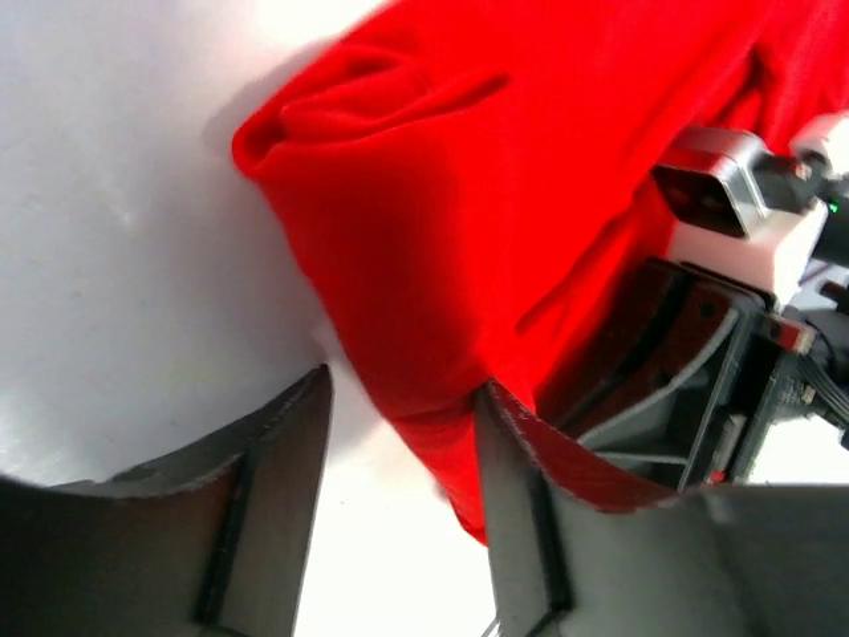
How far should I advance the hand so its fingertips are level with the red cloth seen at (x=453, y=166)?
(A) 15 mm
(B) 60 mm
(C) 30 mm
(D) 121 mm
A
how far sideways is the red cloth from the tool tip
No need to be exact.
right by 12 mm
